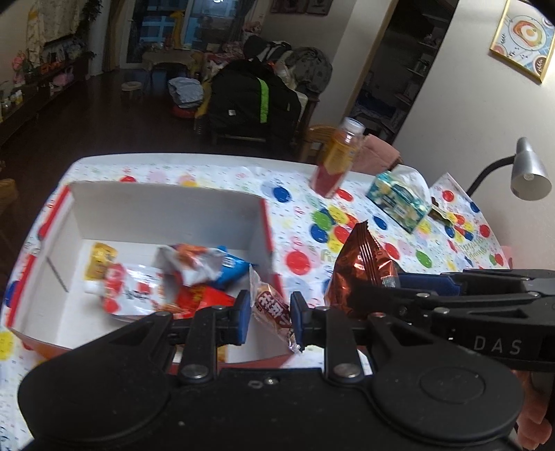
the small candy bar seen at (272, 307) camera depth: 0.14 meters
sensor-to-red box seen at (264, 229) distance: 0.31 meters
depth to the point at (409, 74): 2.59 meters
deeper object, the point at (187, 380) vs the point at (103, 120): the point at (103, 120)
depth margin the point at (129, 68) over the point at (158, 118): 1.13 meters
